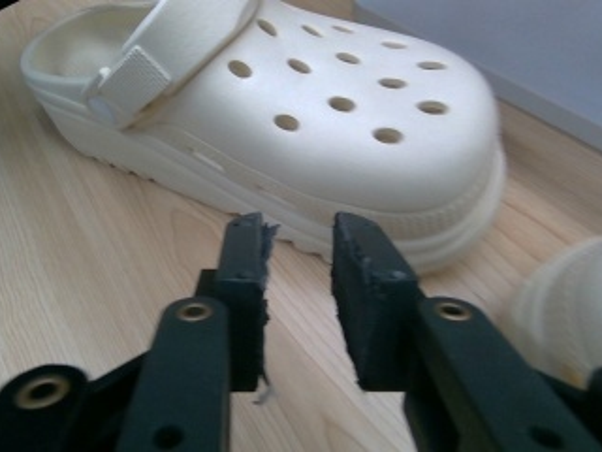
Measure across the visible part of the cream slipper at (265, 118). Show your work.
True size ≈ 25.6 cm
Endpoints: (23, 52), (503, 183)
Apparent size = √((503 - 23)² + (183 - 52)²) = 498 px
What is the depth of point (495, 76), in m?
0.218
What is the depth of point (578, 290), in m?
0.116
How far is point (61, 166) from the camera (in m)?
0.254
